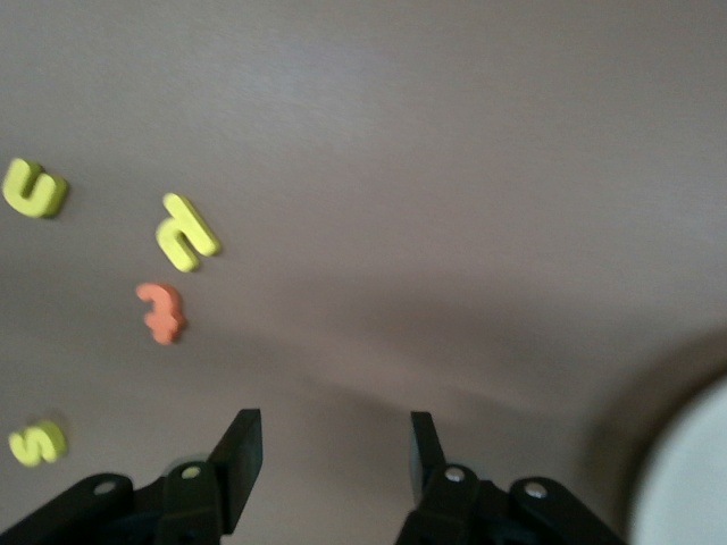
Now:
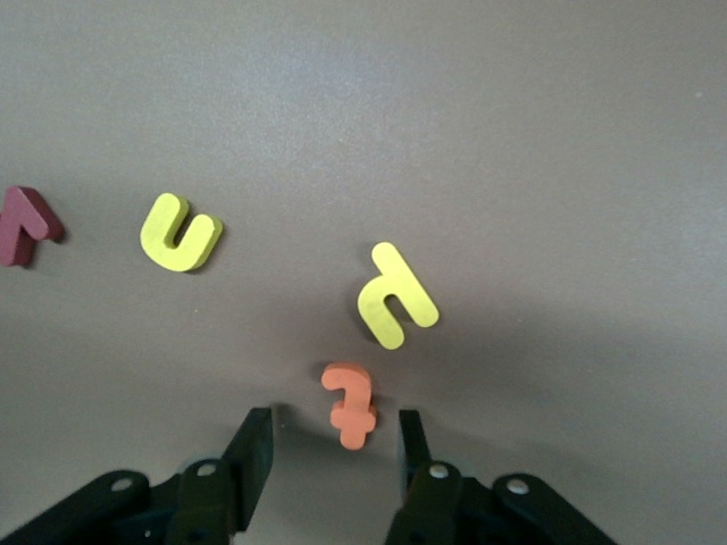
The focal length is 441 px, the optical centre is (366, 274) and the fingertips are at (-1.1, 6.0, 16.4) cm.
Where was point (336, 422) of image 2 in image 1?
[149, 323]
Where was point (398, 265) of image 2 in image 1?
[182, 209]
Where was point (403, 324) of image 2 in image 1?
[192, 253]
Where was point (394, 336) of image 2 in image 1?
[185, 262]
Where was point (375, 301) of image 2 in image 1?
[168, 236]
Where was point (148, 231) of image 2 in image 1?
[7, 185]
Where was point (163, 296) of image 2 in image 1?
[24, 234]
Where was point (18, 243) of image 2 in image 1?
out of view
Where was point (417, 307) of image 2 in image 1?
[199, 241]
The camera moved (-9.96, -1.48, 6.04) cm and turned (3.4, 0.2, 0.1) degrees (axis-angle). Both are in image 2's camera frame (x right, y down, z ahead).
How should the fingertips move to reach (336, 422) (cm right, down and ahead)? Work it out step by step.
In image 1: (149, 323)
Lens distortion: small
Without the rotation = (149, 323) rotated by (-3.4, -0.2, -0.1) degrees = (145, 350)
Parallax in x = 145 − 336 = -191 px
Pixels from centre = 145 − 366 = -221 px
Depth = (focal length × move right − pixels from centre × move ahead) / parallax = (441 × (-9.96) − (-221) × 6.04) / (-191) = (-4392.36 − (-1334.84)) / (-191) = -3057.52 / (-191) = 16.0 cm
Right of the camera = (x − centre x) × depth / focal length = (336 − 366) × 16.0 / 441 = -1.1 cm
Down from the camera = (y − centre y) × depth / focal length = (422 − 274) × 16.0 / 441 = 5.4 cm
Offset = (right, down, depth) − fingertips = (-1.1, 5.4, 16.0) − (-1.1, 6.0, 16.4) = (0.0, -0.6, -0.4) cm
Would closing now pinch that exact spot? yes
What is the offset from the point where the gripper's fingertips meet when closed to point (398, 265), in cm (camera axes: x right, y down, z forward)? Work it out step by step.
In image 1: (182, 209)
Lens distortion: small
Without the rotation = (182, 209) rotated by (-3.4, -0.2, -0.1) degrees = (181, 236)
Parallax in x = 181 − 398 = -217 px
Pixels from centre = 181 − 366 = -185 px
Depth = (focal length × move right − pixels from centre × move ahead) / parallax = (441 × (-9.96) − (-185) × 6.04) / (-217) = (-4392.36 − (-1117.4)) / (-217) = -3274.96 / (-217) = 15.1 cm
Right of the camera = (x − centre x) × depth / focal length = (398 − 366) × 15.1 / 441 = 1.1 cm
Down from the camera = (y − centre y) × depth / focal length = (265 − 274) × 15.1 / 441 = -0.3 cm
Offset = (right, down, depth) − fingertips = (1.1, -0.3, 15.1) − (-1.1, 6.0, 16.4) = (2.2, -6.3, -1.3) cm
Would closing now pinch that exact spot? no
